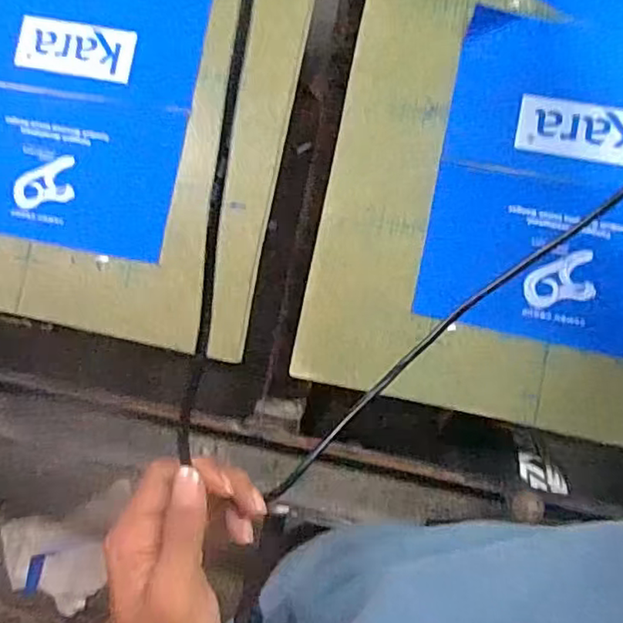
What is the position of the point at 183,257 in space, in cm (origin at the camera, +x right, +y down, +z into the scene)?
(-12.1, -5.5, 58.0)

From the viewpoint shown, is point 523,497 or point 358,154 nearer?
point 523,497

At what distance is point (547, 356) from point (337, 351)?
18.7 cm

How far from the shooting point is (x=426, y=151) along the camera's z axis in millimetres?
550

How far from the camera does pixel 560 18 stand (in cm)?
52.9

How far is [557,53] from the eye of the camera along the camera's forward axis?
0.535m

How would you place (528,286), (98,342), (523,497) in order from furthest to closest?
(98,342)
(528,286)
(523,497)

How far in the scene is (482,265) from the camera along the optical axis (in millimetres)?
543

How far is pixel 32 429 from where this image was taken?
0.600 metres

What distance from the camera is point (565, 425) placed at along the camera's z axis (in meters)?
0.534

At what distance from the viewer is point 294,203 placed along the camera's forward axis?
661 mm

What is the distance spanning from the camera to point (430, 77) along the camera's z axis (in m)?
0.550

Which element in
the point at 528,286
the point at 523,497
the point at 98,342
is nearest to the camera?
the point at 523,497

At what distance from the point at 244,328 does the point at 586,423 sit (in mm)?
321

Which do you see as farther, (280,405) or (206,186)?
(280,405)

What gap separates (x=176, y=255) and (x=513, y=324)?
32.1 centimetres

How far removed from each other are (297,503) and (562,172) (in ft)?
1.246

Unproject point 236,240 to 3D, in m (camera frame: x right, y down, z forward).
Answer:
(-0.070, -0.071, 0.569)

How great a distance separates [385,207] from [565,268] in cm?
17.1

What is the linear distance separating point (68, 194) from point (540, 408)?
491 mm

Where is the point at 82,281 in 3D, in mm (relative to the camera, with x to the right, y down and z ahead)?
(-223, -33, 599)

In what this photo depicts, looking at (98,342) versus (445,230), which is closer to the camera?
(445,230)

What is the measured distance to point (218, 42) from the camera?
1.886ft
